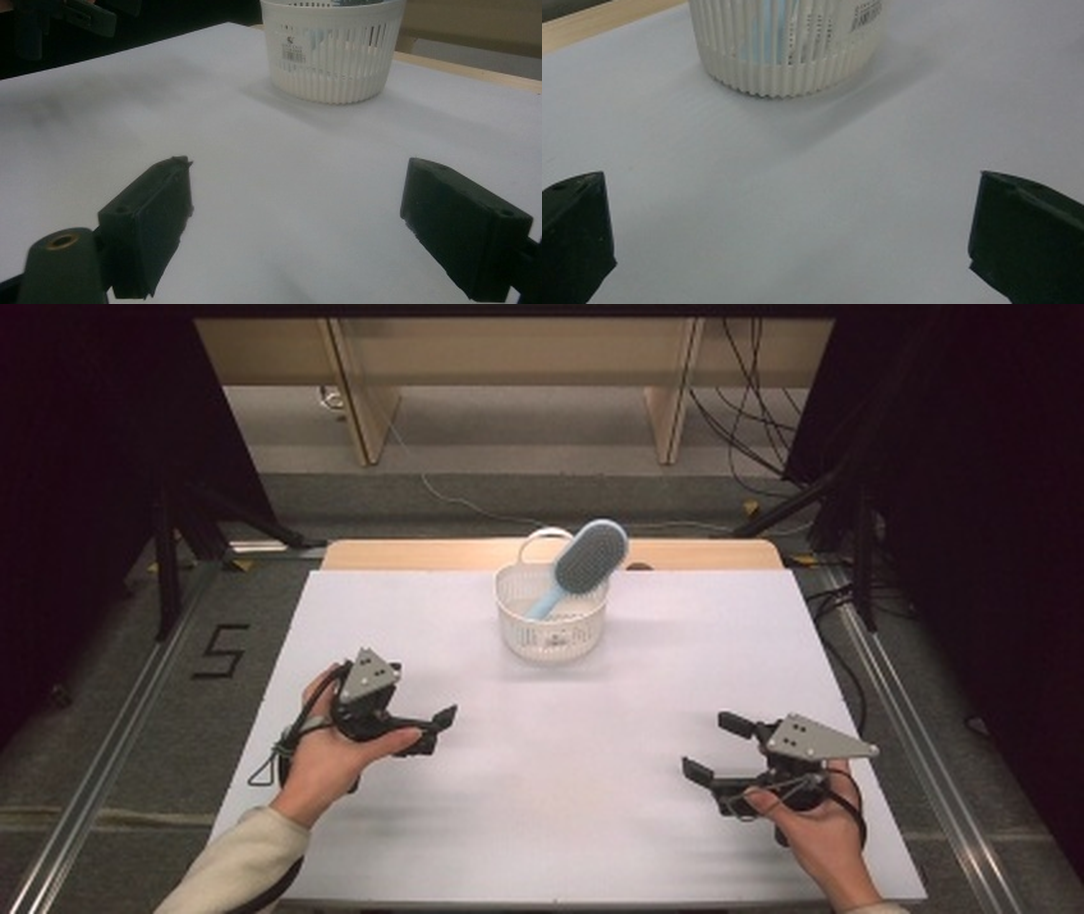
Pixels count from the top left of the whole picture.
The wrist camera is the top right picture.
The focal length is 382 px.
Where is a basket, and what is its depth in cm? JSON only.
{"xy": [792, 18], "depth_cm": 21.8}
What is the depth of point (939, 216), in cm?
20.5
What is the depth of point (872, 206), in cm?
21.0
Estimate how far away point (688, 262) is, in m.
0.186
